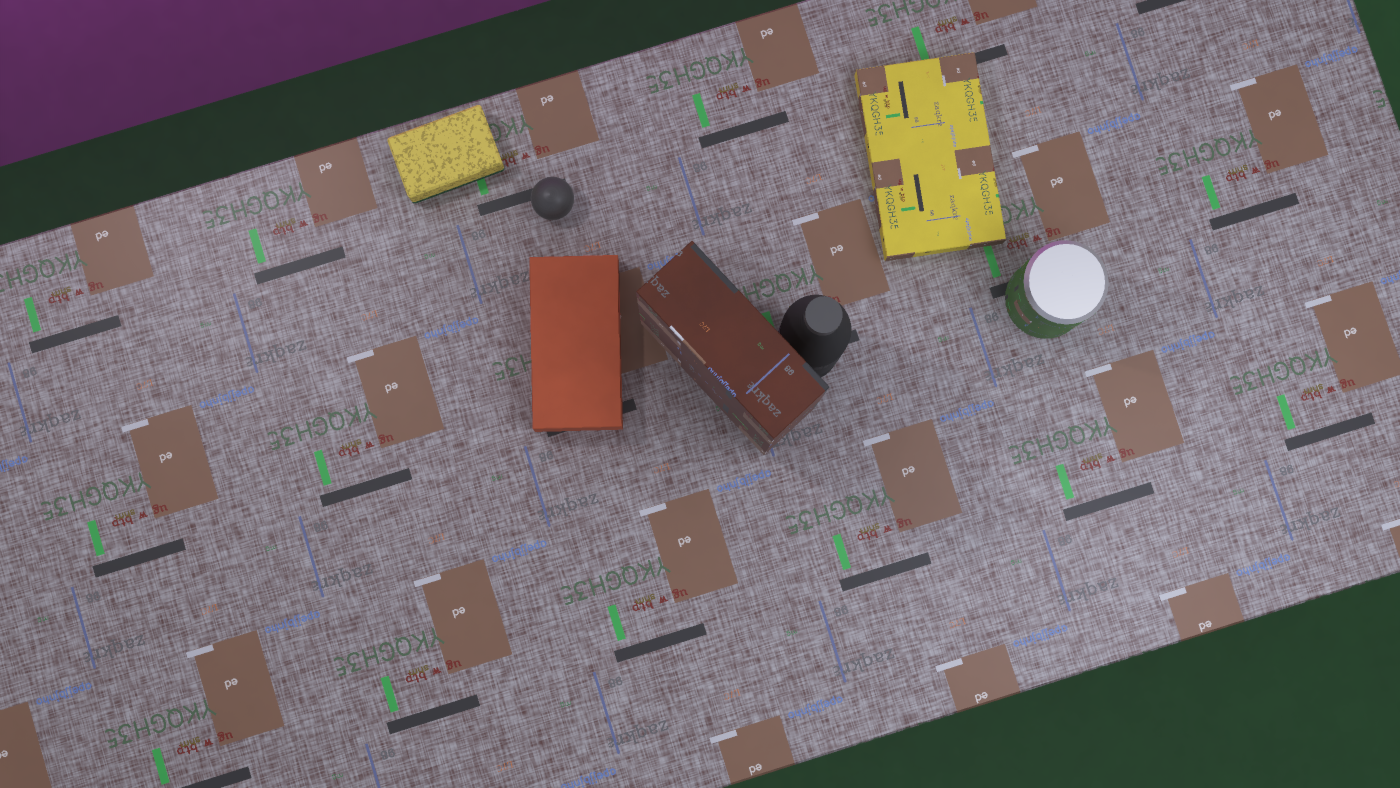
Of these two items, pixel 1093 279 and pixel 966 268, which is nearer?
pixel 1093 279

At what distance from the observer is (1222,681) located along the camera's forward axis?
105.38 inches

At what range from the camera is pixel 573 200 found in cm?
182.5

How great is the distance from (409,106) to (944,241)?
114.0 cm

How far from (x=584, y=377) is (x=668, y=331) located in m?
0.156

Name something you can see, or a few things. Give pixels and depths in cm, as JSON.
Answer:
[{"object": "sponge", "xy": [446, 154], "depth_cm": 181.8}]

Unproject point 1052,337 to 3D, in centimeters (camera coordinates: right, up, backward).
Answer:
(32.3, 5.2, -182.7)

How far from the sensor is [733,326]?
163.2 cm

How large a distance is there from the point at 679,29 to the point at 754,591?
3.828 ft

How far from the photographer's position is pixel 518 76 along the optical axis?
9.018ft

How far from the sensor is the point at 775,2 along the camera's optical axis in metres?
2.762

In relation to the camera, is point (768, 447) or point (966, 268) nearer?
point (768, 447)

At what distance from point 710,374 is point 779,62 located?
0.368 meters

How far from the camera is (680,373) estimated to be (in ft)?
6.015

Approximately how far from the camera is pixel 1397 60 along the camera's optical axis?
276.1cm

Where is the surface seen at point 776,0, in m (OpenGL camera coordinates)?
(0.106, 0.545, -2.762)

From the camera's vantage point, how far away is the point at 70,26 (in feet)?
7.555
